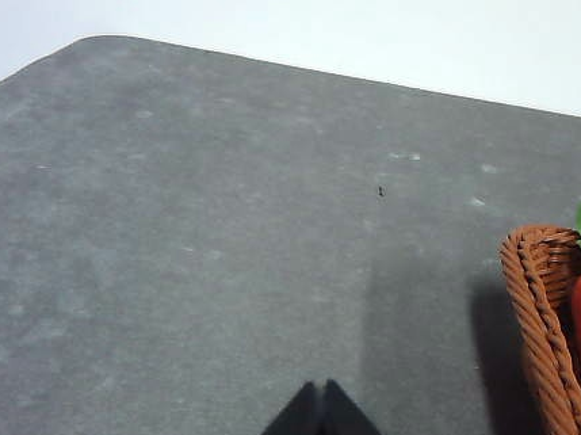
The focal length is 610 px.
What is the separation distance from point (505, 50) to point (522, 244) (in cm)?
46.4

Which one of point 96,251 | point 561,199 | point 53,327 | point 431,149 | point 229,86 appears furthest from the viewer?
point 229,86

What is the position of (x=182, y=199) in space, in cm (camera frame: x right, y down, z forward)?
(-7.6, -1.2, 43.9)

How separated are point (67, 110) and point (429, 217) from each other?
0.322 metres

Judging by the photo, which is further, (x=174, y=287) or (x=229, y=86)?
(x=229, y=86)

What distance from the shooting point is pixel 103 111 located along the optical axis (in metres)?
0.555

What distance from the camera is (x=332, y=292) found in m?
0.365

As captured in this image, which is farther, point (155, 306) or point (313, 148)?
point (313, 148)

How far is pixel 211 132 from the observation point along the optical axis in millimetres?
548

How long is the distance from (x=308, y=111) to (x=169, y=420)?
415mm

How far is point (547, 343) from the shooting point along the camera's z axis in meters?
0.240

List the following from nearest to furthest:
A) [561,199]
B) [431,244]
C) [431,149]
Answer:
[431,244], [561,199], [431,149]

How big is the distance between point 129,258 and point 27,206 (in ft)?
0.281

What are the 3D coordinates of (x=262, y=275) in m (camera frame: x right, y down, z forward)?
(-0.017, 0.035, 0.371)

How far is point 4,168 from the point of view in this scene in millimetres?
446

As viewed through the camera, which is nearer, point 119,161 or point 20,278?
point 20,278

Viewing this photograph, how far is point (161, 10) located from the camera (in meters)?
0.735

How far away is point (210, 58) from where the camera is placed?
73.9 cm

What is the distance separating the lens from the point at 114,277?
0.354 metres

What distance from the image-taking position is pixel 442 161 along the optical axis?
1.821 feet

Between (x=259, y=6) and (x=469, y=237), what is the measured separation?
409 mm

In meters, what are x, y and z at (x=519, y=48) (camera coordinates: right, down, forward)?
(0.260, -0.192, 0.696)

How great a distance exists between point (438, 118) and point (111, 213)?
0.383 metres
